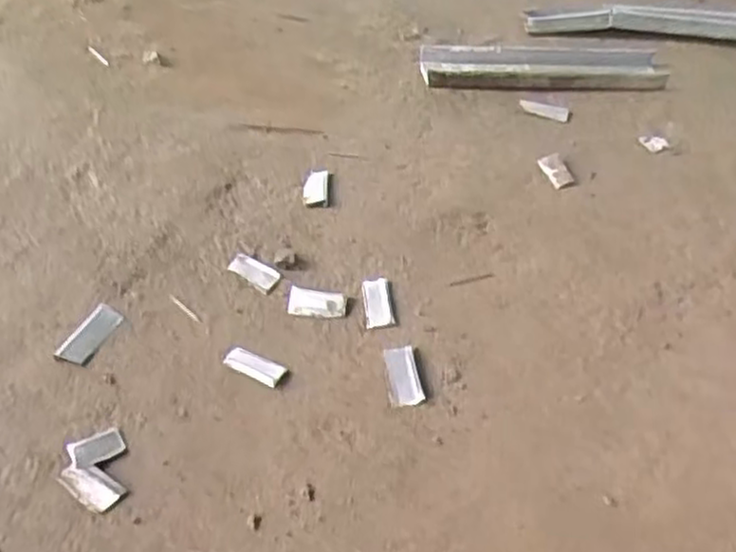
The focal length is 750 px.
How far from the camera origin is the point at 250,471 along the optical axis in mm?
469

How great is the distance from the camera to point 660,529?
17.91 inches

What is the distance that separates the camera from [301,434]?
49.0 cm

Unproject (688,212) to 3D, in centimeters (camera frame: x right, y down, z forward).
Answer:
(27.0, -5.3, 63.6)

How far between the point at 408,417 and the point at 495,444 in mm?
59

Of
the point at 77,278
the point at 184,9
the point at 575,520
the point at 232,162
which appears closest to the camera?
the point at 575,520

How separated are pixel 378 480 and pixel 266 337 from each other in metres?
0.134

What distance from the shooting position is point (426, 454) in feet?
1.580

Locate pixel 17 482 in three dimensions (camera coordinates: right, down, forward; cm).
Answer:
(-20.8, 12.2, 44.7)

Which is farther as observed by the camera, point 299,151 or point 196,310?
point 299,151

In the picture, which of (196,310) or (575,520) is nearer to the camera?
(575,520)

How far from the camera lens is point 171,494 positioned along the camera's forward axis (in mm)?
455

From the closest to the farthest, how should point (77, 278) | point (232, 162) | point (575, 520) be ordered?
point (575, 520)
point (77, 278)
point (232, 162)

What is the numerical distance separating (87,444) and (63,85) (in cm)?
39.3

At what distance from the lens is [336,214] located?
0.619 m

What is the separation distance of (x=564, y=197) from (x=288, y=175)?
0.771 feet

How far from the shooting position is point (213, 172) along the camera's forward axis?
0.639 meters

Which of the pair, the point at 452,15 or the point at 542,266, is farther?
the point at 452,15

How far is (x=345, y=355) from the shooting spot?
533mm

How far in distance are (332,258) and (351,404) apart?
0.129m

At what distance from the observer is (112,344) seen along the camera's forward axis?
51.9 centimetres

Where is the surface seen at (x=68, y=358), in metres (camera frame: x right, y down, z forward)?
(-0.200, 0.055, 0.504)

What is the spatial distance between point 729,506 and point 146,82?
608 mm
